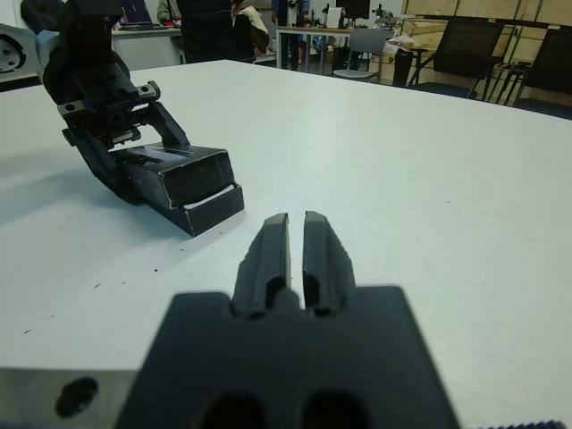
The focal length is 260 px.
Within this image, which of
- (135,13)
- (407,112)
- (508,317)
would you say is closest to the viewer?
(508,317)

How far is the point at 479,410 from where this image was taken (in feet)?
0.357

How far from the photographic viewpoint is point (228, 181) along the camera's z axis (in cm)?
20.3

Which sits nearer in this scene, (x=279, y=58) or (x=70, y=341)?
(x=70, y=341)

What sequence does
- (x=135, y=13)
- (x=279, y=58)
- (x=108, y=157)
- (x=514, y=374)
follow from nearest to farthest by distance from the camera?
1. (x=514, y=374)
2. (x=108, y=157)
3. (x=135, y=13)
4. (x=279, y=58)

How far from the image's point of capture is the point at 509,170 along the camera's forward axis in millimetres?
279

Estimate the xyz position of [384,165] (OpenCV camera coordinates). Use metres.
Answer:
(0.096, -0.069, 0.285)

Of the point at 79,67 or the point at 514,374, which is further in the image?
the point at 79,67

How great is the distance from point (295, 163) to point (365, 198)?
0.094m

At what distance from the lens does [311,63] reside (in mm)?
3714

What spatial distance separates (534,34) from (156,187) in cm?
280.8

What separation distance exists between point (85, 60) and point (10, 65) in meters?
0.082

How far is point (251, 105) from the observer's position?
1.506 ft

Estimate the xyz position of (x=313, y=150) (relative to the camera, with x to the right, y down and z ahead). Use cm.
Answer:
(2.2, -9.4, 31.6)

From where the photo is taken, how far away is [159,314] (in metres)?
0.142

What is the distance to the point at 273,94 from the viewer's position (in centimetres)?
52.6

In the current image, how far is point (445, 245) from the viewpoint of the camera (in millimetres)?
188

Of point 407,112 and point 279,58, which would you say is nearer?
point 407,112

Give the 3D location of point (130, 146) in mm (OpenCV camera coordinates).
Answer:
(-200, -102, 323)

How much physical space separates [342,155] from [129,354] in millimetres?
266

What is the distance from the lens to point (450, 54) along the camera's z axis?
206.9cm

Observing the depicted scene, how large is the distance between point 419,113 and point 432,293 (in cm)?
38.1

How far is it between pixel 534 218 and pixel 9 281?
14.83 inches
